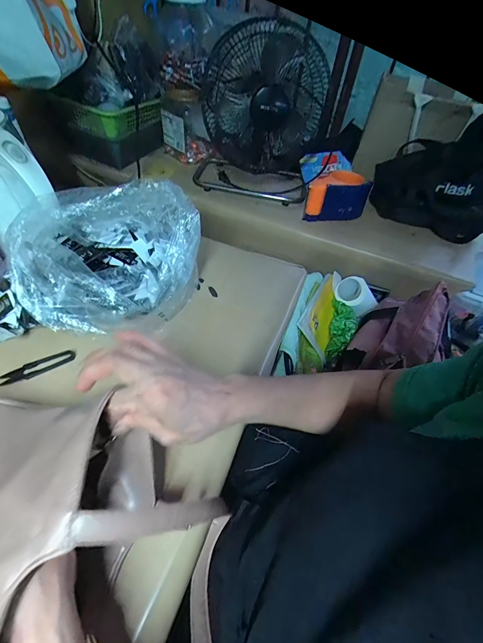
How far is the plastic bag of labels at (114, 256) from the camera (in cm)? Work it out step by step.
Endpoints: (4, 240), (200, 240)
Real size ≈ 29.4 cm
Apparent size = 200 − 4 = 196 px
Focal length ≈ 320 px
Distance = focal length × real size / apparent size = 320 × 29.4 / 196 = 48.0 cm
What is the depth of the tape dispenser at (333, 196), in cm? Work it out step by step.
Endpoints: (307, 194), (369, 194)
Real size ≈ 14.5 cm
Apparent size = 369 − 307 = 62 px
Distance = focal length × real size / apparent size = 320 × 14.5 / 62 = 74.8 cm
